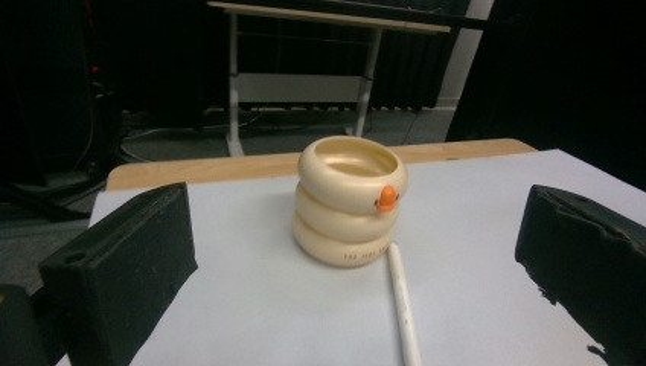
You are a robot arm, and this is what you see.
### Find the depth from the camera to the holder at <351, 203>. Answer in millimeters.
276

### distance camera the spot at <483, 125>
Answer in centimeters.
142.6

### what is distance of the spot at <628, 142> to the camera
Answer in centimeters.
85.0

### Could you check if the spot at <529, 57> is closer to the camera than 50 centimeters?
no

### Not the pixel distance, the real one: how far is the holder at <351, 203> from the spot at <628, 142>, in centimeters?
96.6

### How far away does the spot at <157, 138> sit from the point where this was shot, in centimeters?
179.7

